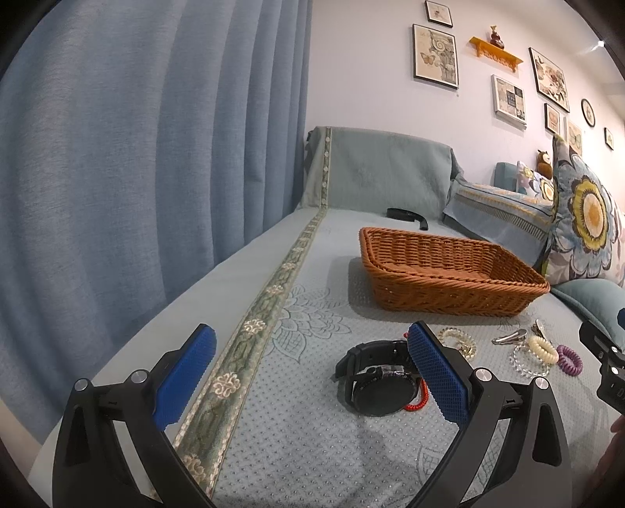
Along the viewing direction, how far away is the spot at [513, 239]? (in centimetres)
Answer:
It's roughly 54.8 centimetres from the lens.
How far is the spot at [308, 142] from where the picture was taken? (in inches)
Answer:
Around 49.4 inches.
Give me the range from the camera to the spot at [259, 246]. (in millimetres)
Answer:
That's 535 millimetres.
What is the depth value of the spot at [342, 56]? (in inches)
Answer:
Roughly 42.6 inches from the viewpoint.
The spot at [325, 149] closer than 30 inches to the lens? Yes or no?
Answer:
No
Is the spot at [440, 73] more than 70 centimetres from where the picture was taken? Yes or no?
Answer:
Yes
